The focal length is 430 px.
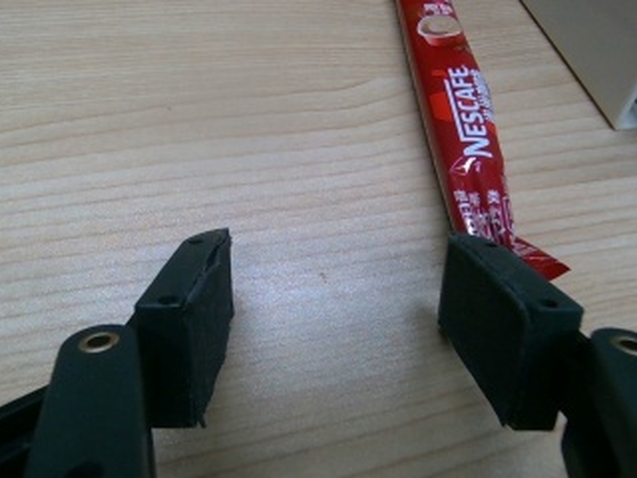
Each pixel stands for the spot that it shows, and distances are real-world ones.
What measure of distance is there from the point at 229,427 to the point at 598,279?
0.352ft

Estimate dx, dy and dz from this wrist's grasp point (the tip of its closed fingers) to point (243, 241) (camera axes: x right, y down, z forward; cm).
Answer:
(-2.5, -0.7, 0.8)

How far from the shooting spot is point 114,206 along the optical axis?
124 millimetres

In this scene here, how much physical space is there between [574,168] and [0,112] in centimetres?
19.1

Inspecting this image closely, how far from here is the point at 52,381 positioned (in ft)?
0.182

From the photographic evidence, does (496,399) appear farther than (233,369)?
No

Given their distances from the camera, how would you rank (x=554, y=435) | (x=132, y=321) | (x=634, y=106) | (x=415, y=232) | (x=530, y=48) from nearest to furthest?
(x=132, y=321) → (x=554, y=435) → (x=415, y=232) → (x=634, y=106) → (x=530, y=48)

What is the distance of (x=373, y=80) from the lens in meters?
0.159

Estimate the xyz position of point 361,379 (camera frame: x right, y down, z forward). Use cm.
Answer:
(1.0, 3.4, 10.6)

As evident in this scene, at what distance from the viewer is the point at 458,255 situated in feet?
0.286

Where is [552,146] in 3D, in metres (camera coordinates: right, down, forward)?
(0.078, -0.031, 0.148)

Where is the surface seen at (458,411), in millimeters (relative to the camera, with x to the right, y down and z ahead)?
(33, 41, 104)

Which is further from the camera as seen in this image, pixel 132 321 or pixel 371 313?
pixel 371 313

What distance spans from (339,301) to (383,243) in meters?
0.022

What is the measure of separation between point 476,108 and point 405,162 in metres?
0.026

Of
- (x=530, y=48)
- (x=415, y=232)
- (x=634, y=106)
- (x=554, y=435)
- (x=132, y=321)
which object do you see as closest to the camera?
(x=132, y=321)

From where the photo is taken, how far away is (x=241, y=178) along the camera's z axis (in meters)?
0.133

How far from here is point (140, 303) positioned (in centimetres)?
6.7

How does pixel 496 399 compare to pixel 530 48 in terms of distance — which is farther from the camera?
pixel 530 48

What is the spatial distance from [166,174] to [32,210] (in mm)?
39

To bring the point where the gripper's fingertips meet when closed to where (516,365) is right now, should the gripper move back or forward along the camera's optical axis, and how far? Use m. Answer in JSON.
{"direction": "back", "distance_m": 0.044}

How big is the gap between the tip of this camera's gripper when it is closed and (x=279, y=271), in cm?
1.5

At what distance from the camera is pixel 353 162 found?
139 millimetres

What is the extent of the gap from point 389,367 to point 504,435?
0.098 feet

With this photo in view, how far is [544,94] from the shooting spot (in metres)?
0.161

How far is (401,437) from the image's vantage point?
0.100 metres

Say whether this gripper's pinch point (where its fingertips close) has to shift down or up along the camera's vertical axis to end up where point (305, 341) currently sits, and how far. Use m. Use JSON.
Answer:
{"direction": "down", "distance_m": 0.018}
